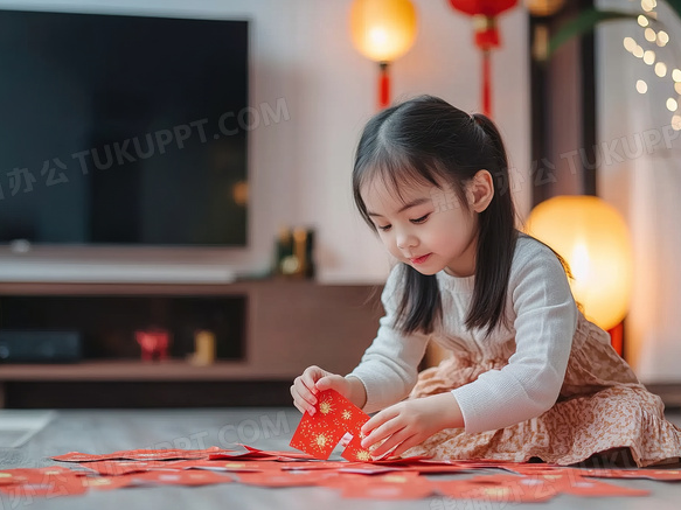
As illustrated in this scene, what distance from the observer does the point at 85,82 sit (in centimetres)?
311

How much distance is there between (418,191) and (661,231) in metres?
2.08

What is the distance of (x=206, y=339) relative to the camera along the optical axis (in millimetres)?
3020

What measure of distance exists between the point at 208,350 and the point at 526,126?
137 cm

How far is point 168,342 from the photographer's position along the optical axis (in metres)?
3.20

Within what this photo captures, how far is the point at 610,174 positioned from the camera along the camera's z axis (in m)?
3.19

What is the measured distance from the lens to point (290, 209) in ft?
10.9

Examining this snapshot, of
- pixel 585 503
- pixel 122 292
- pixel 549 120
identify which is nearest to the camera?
pixel 585 503

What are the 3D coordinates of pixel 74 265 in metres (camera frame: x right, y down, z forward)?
(-0.88, 0.03, 3.22)

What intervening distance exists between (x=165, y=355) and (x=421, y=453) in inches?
68.8

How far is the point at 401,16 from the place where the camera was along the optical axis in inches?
123

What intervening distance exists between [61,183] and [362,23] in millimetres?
1090

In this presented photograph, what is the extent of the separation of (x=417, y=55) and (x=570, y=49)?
1.71 feet

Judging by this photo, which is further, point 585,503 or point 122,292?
point 122,292

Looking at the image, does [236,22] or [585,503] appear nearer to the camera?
[585,503]

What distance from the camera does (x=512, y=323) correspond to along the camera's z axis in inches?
54.4

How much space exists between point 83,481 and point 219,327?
2.12 metres

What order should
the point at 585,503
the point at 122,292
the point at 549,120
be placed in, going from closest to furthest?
the point at 585,503, the point at 122,292, the point at 549,120

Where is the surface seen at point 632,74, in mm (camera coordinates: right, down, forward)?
(953, -591, 3179)

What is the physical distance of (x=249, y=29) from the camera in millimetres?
3187

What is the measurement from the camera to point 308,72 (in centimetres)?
335

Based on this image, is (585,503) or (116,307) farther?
(116,307)

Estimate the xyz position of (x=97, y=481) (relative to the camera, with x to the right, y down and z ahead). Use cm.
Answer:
(-27, 26, 110)
